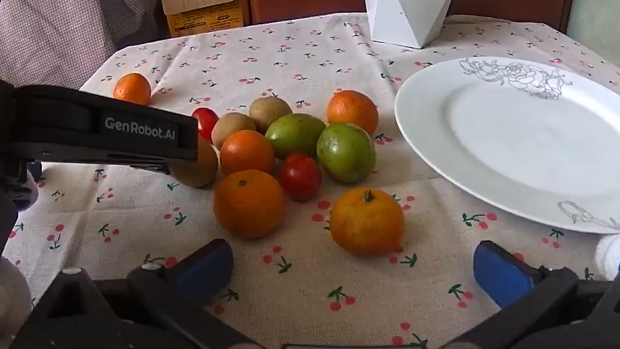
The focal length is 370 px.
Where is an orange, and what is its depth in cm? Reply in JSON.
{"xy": [248, 199], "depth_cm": 15.0}
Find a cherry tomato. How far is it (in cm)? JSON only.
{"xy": [301, 176], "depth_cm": 17.4}
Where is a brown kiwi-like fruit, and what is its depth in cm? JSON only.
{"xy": [265, 109], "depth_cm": 21.0}
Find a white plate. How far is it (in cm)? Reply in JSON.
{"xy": [532, 138], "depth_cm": 21.6}
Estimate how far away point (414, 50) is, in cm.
34.9
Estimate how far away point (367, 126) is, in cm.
21.6
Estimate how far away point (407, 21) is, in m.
0.338
